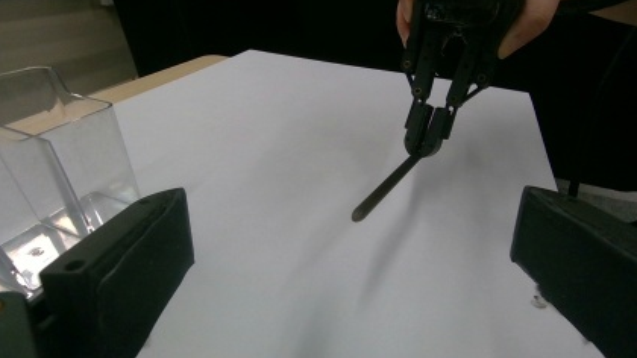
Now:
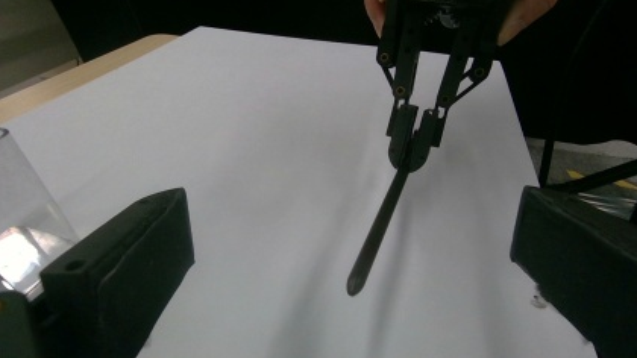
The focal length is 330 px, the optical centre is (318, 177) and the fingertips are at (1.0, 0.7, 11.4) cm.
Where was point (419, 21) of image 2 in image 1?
[437, 38]
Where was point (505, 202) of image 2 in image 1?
[511, 206]
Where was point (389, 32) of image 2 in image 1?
[411, 45]
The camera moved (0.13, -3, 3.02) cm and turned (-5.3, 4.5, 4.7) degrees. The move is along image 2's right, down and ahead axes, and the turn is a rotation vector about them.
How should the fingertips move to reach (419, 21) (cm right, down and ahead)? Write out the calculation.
Match in image 1: (437, 38)
Lens distortion: small
With the camera's turn undone = (437, 38) rotated by (5.3, -4.5, -4.7) degrees = (400, -4)
Shift in y = -4 - 21 = -25 px
Pixels from centre = -4 - 177 = -181 px
Depth = (focal length · move down - pixels from centre · move ahead) / shift = (330 · (-3) - (-181) · 3.02) / (-25) = (-990 - (-546.62)) / (-25) = -443.38 / (-25) = 17.7 cm
Right of the camera = (x - centre x) · depth / focal length = (419 - 318) · 17.7 / 330 = 5.4 cm
Down from the camera = (y - centre y) · depth / focal length = (21 - 177) · 17.7 / 330 = -8.4 cm
From the fingertips = (right, down, depth) - fingertips = (5.4, -8.4, 17.7) - (1.0, 0.7, 11.4) = (4.4, -9.1, 6.3) cm
Between the fingers? no
